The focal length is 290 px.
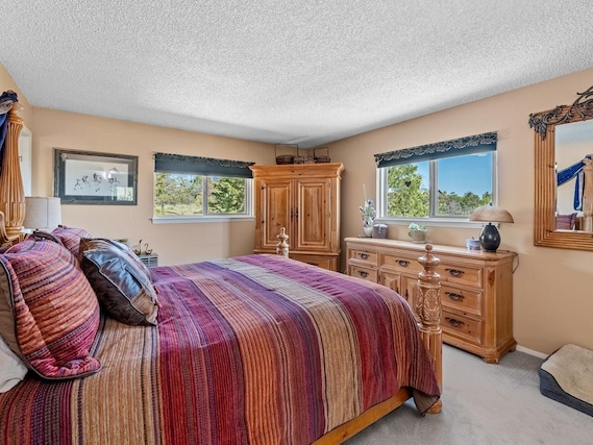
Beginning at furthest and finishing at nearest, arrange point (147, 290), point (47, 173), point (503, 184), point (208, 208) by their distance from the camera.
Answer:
point (208, 208) > point (47, 173) > point (503, 184) > point (147, 290)

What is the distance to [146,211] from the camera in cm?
379

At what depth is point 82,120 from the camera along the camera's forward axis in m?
3.41

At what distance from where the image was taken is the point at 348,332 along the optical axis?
1462 millimetres

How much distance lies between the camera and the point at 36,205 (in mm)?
2324

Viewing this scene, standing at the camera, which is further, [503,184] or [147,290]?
[503,184]

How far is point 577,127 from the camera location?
229 centimetres

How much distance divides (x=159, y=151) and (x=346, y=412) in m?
3.69

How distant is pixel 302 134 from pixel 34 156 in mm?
3133

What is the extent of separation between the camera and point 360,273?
3.58 meters

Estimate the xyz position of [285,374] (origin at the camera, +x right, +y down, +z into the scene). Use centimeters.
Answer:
(-5, 66, 124)

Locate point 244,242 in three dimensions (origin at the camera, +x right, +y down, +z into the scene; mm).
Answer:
(-811, 313, 4568)

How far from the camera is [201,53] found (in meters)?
2.08

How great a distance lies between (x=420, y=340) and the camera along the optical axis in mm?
1695

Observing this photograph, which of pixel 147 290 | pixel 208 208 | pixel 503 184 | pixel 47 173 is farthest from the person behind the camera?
pixel 208 208

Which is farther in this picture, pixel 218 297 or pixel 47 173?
pixel 47 173

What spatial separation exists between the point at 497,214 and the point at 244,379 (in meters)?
2.48

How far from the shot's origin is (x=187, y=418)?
3.35 ft

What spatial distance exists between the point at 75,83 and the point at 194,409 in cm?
293

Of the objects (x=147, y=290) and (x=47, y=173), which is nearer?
(x=147, y=290)

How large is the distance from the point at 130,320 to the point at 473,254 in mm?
2590

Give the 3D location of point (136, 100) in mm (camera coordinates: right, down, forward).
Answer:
(-1611, -1229, 2958)

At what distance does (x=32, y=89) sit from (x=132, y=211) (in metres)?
1.50
